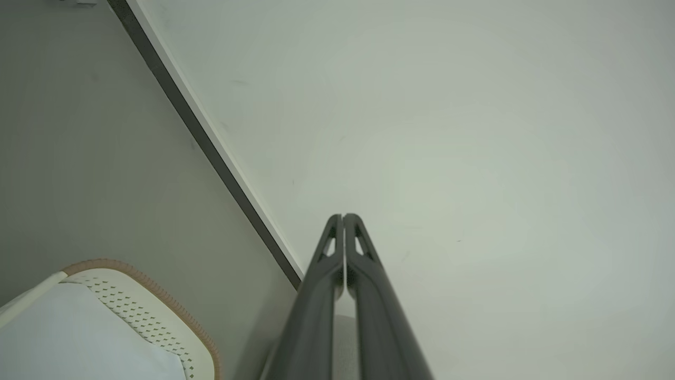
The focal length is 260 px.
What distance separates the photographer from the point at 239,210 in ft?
2.58

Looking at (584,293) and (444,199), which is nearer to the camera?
(444,199)

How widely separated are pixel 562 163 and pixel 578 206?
0.14 m

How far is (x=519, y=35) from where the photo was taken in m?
0.48

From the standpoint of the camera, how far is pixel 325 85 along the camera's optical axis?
1.885ft

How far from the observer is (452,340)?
3.326 feet

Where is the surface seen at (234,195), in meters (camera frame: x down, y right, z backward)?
(-0.023, -0.314, -0.765)

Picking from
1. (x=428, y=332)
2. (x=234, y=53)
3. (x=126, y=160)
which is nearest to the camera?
(x=126, y=160)

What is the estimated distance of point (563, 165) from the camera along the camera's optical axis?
1.973 feet

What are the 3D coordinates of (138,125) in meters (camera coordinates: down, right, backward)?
(-0.168, -0.440, -0.543)

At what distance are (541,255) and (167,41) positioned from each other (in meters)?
1.14

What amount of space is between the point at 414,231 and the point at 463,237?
0.469 ft

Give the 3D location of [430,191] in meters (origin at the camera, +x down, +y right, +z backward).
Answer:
(-0.028, 0.242, -0.684)

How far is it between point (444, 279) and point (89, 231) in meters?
0.91

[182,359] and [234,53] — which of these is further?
[234,53]

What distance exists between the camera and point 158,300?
36.6cm

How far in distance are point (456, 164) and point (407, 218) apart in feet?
0.65

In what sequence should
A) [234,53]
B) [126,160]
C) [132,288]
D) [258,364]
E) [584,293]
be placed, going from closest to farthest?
[132,288]
[126,160]
[234,53]
[258,364]
[584,293]

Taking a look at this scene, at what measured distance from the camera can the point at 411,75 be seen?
54.4 centimetres

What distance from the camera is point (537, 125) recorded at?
0.56m

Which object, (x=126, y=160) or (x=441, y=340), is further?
(x=441, y=340)

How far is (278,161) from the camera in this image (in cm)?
69.0

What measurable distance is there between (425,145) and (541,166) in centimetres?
28.9
